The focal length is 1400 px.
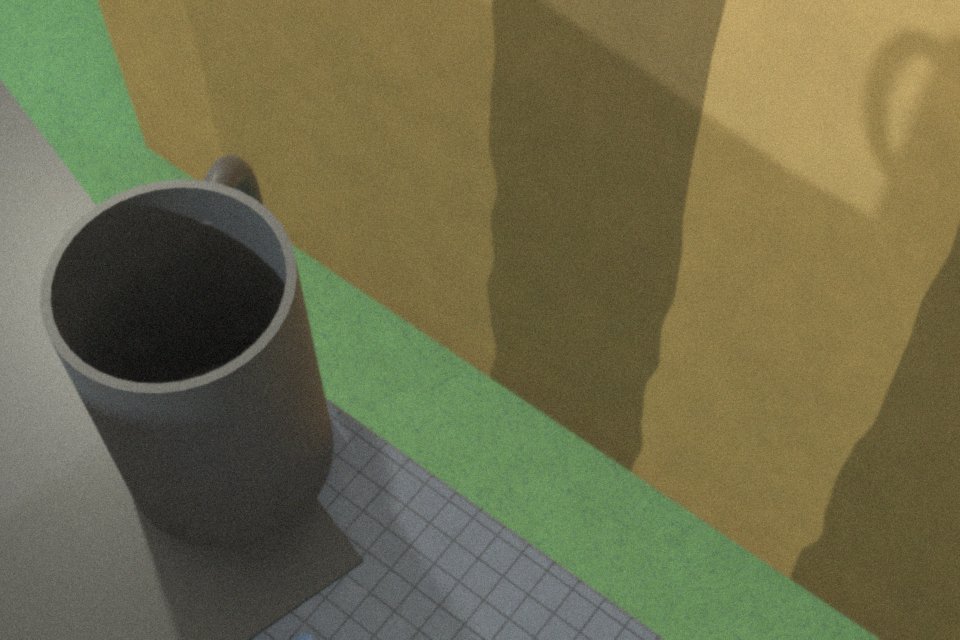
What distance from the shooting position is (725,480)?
114.0 cm

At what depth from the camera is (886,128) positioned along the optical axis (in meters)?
0.739

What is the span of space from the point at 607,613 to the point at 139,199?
0.203 m

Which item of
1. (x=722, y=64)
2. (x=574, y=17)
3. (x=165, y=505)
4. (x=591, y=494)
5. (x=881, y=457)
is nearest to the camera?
(x=165, y=505)

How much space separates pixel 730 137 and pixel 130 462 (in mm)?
493

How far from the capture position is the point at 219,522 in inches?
18.15

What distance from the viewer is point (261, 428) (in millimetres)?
422

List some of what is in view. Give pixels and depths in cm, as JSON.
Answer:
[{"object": "mug", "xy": [186, 318], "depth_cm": 48.2}]

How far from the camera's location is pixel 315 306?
1.341 meters

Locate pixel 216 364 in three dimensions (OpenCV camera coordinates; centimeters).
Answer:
(-9.6, 1.6, 51.2)

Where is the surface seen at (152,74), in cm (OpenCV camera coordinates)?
(-30.6, -22.9, 130.6)

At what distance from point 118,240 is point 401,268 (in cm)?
82.3

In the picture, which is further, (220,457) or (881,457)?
(881,457)

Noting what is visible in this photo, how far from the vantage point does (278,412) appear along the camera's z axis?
1.391 ft

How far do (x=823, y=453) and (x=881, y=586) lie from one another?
15.6cm

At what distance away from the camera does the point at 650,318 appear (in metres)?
1.035

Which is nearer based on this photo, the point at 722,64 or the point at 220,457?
the point at 220,457

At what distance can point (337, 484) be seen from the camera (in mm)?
493
